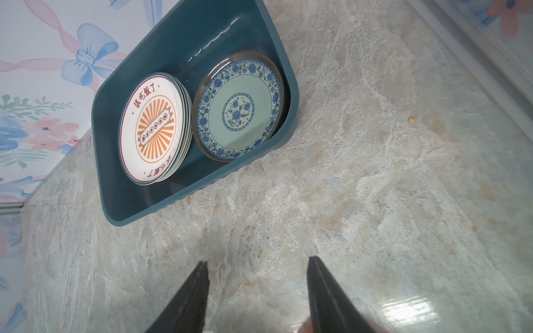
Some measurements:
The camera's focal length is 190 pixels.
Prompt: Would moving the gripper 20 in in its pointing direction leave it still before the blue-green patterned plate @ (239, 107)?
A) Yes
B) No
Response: B)

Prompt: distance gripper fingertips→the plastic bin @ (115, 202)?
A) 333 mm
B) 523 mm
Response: A)

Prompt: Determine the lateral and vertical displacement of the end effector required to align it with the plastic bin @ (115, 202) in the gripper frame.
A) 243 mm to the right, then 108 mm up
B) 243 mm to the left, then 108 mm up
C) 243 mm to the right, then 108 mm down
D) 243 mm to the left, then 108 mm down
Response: D)

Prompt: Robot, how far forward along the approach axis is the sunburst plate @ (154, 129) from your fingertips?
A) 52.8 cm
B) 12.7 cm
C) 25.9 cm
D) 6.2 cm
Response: C)

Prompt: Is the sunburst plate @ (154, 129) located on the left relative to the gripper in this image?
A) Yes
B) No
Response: A)

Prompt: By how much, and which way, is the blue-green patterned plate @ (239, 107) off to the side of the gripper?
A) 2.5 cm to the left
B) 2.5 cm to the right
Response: A)

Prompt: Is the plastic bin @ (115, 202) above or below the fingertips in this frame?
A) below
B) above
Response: B)

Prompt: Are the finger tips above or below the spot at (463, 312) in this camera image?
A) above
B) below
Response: A)

